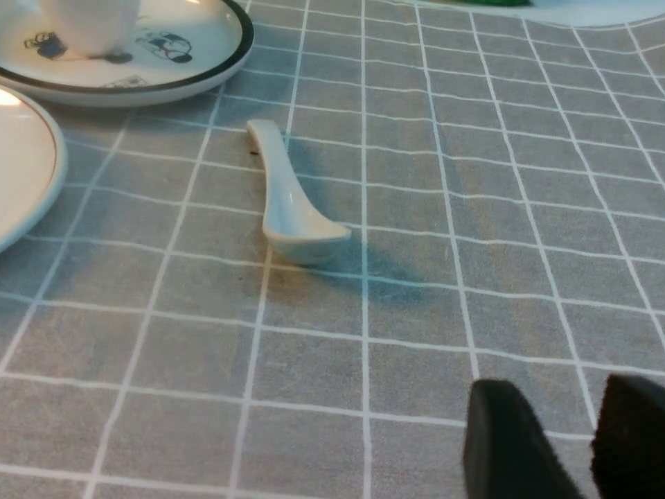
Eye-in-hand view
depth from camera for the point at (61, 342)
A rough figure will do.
10 in
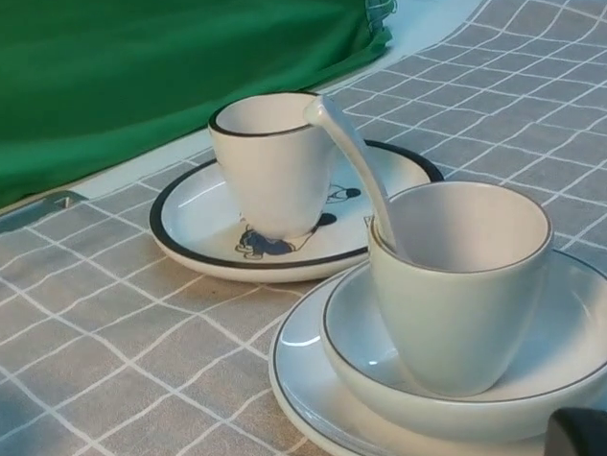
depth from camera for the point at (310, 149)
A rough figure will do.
20 in
